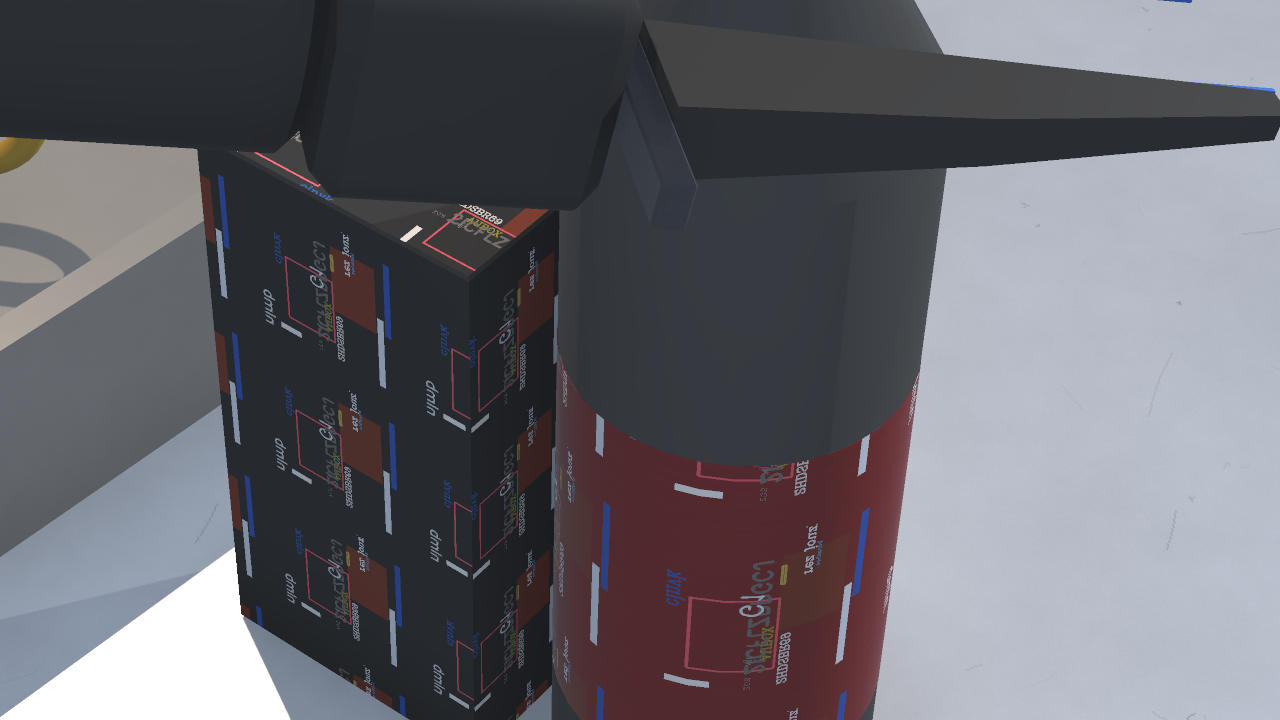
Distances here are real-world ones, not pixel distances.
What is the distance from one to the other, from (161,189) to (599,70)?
0.536 metres

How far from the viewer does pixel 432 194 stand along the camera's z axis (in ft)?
1.529

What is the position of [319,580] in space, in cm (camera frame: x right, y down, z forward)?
(-8.8, 6.0, 80.2)

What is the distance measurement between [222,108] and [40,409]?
15.56 inches

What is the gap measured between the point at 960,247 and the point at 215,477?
0.260 metres

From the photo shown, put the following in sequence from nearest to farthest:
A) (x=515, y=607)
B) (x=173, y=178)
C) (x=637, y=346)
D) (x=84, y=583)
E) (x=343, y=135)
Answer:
(x=343, y=135) → (x=637, y=346) → (x=515, y=607) → (x=84, y=583) → (x=173, y=178)

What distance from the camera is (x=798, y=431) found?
0.668 meters

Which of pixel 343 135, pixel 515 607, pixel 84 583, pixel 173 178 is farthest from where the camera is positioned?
pixel 173 178

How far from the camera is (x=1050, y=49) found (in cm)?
104.7

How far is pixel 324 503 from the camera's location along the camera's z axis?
777mm

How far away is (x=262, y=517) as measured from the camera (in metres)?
0.802

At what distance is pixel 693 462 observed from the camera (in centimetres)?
67.5

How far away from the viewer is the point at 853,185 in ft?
2.043

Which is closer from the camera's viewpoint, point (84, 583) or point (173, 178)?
point (84, 583)

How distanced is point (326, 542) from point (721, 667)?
0.415ft

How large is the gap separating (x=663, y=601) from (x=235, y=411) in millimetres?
140

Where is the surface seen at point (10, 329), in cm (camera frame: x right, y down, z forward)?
(-17.6, -0.9, 81.5)

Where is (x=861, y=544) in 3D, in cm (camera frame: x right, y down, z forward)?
(5.4, 4.5, 71.0)

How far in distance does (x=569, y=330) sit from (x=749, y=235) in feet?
0.239

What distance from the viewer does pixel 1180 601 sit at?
33.70 inches

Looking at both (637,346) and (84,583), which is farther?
(84,583)

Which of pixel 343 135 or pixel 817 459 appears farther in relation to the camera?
pixel 817 459

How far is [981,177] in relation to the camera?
99.4cm
